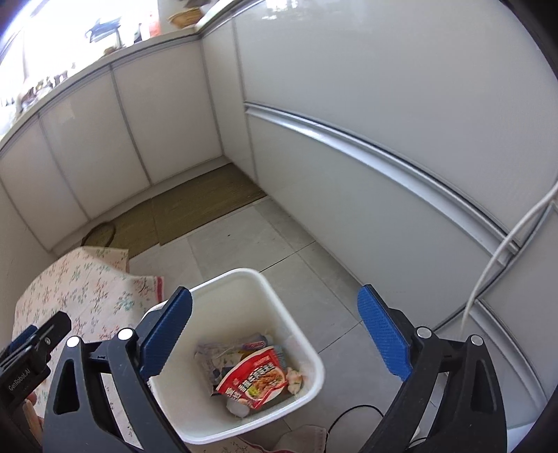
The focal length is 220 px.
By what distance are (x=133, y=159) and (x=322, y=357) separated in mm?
1045

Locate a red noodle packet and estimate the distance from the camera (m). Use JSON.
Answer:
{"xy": [258, 379], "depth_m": 0.315}

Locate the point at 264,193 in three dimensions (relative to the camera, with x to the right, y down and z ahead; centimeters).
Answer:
(-4.9, -15.7, 90.3)

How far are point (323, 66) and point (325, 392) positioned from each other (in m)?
0.650

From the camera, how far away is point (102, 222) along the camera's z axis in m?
0.860

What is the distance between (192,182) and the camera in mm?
1042

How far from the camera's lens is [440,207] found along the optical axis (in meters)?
0.221

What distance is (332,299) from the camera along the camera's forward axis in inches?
21.61

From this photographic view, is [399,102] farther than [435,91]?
Yes

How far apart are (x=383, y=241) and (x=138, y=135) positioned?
98.5 cm

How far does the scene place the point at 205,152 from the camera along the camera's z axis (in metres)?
0.982

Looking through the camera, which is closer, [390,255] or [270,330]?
[390,255]

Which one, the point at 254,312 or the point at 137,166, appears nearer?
the point at 254,312

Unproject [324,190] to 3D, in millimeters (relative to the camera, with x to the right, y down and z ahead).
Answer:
(105, -86, 449)

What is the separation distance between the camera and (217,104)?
785mm

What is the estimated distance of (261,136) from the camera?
59.5 centimetres

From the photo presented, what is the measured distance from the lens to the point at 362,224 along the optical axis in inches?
15.34

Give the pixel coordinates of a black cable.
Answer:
(364, 405)

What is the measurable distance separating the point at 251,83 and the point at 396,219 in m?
0.495

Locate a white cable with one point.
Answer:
(505, 244)
